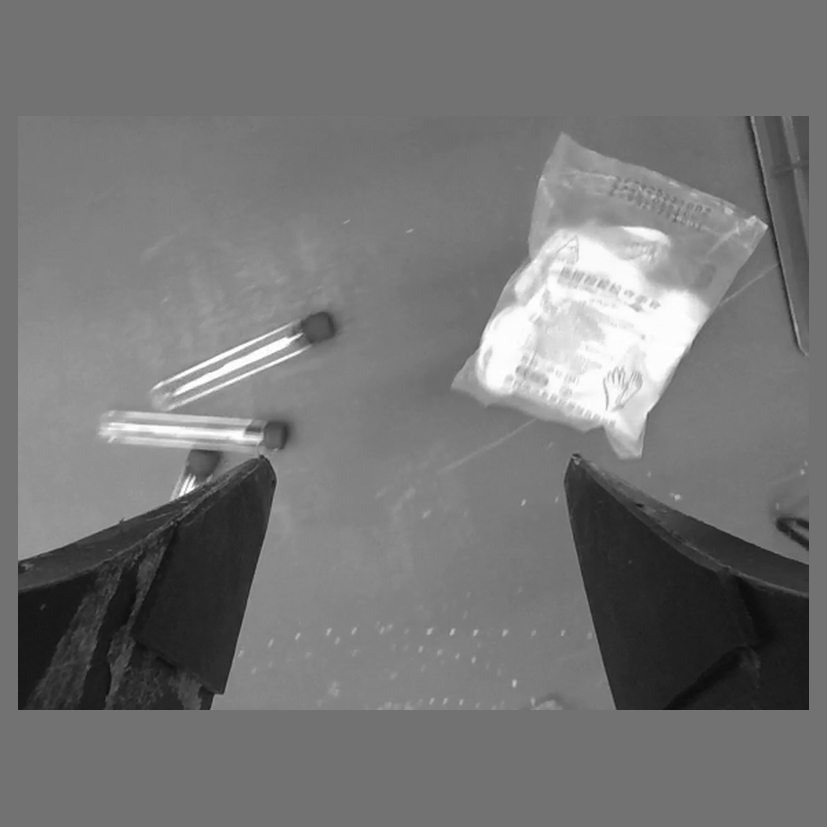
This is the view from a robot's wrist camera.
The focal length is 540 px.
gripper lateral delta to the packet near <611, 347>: 0.081 meters to the right
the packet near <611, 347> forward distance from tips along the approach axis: 0.085 meters
